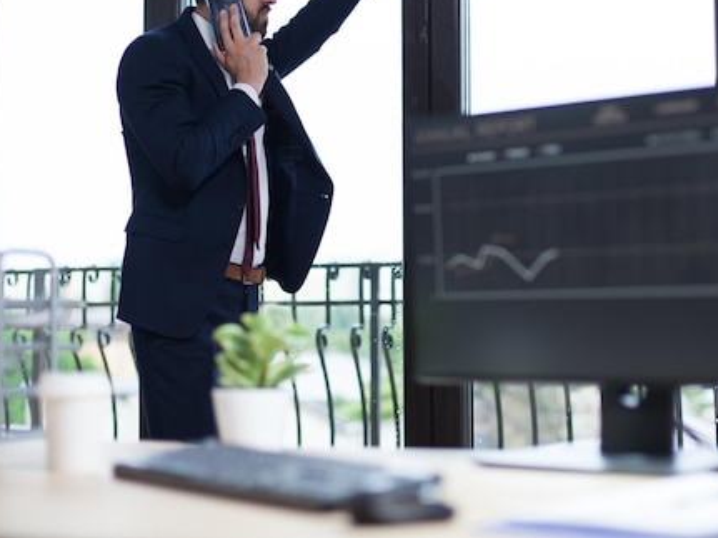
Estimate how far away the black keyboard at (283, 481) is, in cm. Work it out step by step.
Endpoints: (119, 462), (451, 517)
Real span: about 33.3 cm
Span in the image = sqrt((451 - 119)^2 + (517 - 462)^2) = 337 px
Focal length: about 1350 px
Depth = focal length * real span / span in the image = 1350 * 33.3 / 337 = 133.4 cm
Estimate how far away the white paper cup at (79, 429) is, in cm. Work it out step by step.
Endpoints: (74, 372), (74, 474)
Real span: about 11.9 cm
Span in the image = 474 - 372 = 102 px
Depth = focal length * real span / span in the image = 1350 * 11.9 / 102 = 157.5 cm
